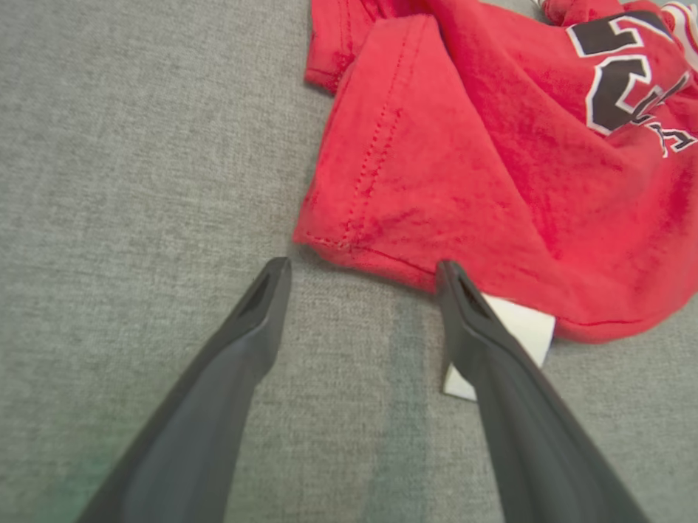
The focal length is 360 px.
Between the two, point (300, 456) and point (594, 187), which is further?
point (594, 187)

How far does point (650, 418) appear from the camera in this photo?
0.14 meters

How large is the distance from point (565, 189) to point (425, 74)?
0.245 ft

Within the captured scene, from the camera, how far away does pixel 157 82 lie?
4.45 inches

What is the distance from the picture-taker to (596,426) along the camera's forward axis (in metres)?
0.13

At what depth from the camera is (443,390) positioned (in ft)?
0.36

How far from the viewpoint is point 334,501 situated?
9.2 centimetres

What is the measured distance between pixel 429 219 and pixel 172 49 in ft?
0.35

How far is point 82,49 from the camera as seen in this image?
0.356ft

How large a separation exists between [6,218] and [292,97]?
0.09 meters

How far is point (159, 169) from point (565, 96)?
0.545 feet

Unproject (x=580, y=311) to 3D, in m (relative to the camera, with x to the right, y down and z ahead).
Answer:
(0.076, 0.016, 0.117)

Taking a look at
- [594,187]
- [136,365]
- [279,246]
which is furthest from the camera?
[594,187]

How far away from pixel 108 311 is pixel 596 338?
149mm

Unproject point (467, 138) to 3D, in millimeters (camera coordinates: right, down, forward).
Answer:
(37, -39, 112)

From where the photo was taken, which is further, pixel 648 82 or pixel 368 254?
pixel 648 82

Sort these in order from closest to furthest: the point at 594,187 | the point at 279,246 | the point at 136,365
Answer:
the point at 136,365 < the point at 279,246 < the point at 594,187

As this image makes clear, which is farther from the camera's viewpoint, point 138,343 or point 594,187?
point 594,187

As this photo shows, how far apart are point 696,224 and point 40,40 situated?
0.25 meters

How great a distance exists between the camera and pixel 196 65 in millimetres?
121

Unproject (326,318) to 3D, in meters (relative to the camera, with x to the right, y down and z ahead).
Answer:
(-0.007, 0.017, 0.105)

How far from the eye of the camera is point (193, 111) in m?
0.11

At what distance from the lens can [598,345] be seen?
0.14 meters
